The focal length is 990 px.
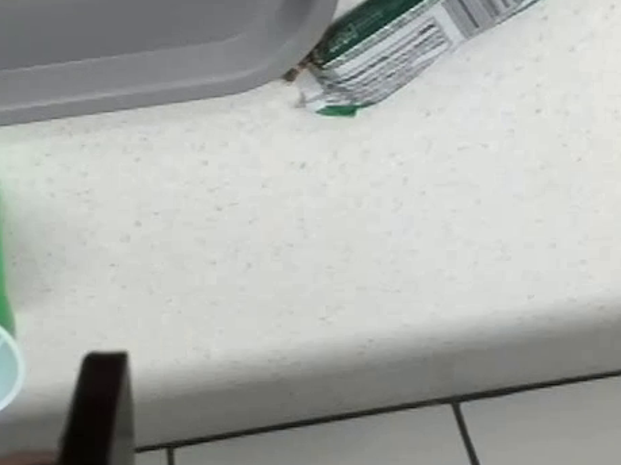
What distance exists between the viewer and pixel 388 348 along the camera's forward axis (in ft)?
2.14

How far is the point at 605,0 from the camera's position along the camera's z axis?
0.49 metres

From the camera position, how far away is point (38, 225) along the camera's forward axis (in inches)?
20.83

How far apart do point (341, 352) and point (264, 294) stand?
3.20 inches

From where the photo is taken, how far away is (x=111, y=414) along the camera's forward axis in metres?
0.13

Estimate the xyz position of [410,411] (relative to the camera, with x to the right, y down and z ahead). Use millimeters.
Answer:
(69, 126, 697)

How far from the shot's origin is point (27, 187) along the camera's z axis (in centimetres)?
51.0

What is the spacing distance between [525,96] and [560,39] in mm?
35

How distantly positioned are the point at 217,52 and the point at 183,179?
8.4 cm

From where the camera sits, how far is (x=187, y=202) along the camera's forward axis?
53.5 centimetres

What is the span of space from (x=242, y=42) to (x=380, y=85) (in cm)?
6.8

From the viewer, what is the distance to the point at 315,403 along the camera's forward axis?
2.236ft

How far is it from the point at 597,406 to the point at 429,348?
0.13 meters

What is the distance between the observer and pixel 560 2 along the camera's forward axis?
0.49 m

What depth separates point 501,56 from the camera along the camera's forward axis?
505 mm

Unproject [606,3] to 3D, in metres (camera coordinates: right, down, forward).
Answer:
(0.140, -0.109, 0.494)

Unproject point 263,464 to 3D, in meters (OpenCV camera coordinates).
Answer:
(-0.033, 0.160, 0.674)
